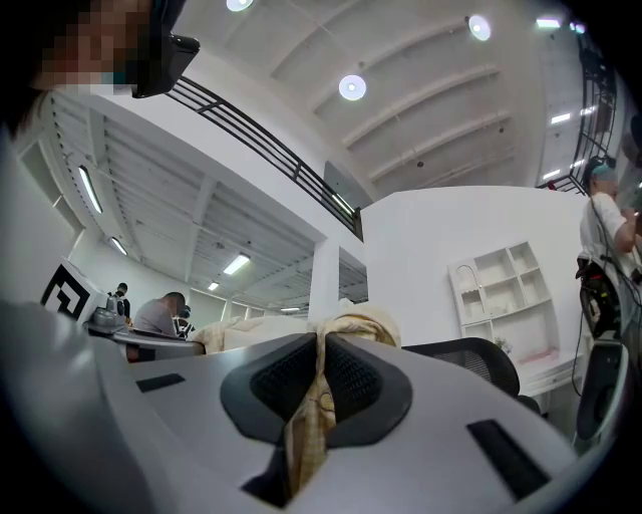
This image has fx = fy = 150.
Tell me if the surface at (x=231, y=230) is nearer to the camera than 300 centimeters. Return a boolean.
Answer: true
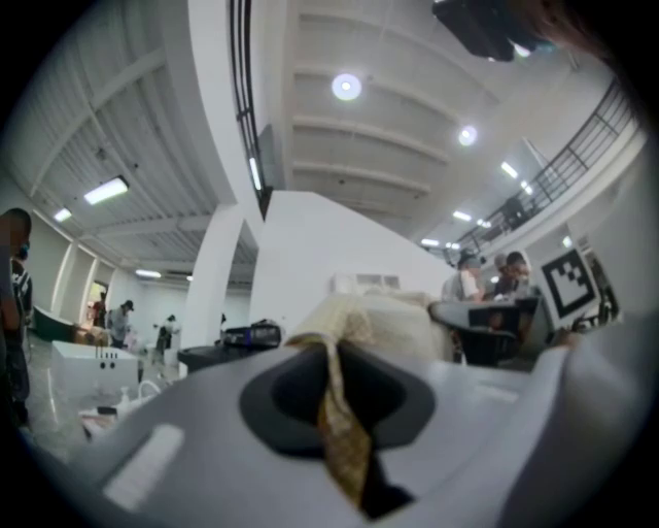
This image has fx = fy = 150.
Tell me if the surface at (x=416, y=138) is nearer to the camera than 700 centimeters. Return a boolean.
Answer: true
